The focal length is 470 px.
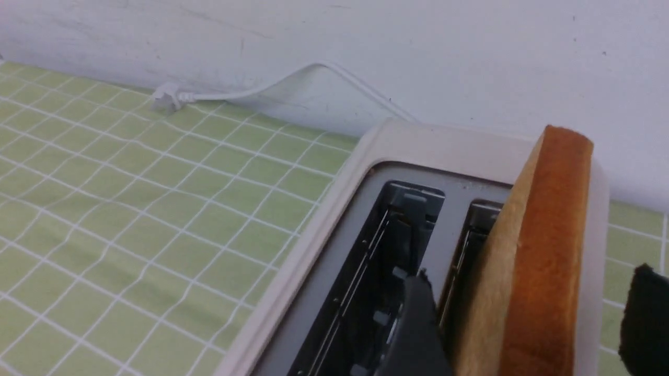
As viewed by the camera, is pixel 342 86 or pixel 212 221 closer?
pixel 212 221

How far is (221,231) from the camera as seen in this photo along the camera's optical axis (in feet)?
1.505

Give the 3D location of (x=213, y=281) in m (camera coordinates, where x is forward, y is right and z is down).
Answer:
(0.416, -0.115, 0.074)

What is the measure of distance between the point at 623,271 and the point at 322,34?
351mm

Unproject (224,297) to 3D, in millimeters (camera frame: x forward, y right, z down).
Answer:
(402, -102, 85)

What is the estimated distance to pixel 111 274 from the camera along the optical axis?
432 millimetres

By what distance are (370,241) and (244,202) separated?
0.271 m

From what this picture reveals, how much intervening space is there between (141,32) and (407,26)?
385 millimetres

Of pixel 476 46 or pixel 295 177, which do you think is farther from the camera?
pixel 295 177

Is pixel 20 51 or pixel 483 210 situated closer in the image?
pixel 483 210

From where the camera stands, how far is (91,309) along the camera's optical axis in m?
0.406

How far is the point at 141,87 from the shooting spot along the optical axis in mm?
689

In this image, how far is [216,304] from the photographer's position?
0.398m

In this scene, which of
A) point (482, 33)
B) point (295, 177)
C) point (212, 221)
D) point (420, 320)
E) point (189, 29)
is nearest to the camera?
point (420, 320)

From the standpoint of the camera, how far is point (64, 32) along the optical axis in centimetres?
72.3

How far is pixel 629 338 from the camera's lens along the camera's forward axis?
0.108 meters

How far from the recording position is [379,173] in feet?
0.866

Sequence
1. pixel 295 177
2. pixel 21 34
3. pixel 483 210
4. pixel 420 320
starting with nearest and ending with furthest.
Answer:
pixel 420 320
pixel 483 210
pixel 295 177
pixel 21 34

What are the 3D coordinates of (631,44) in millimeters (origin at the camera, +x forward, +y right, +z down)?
(357, 215, -115)

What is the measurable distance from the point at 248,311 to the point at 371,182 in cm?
19.1

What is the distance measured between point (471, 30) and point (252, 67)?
0.890ft

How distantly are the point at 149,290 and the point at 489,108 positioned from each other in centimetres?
35.1

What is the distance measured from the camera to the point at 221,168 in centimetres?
52.8
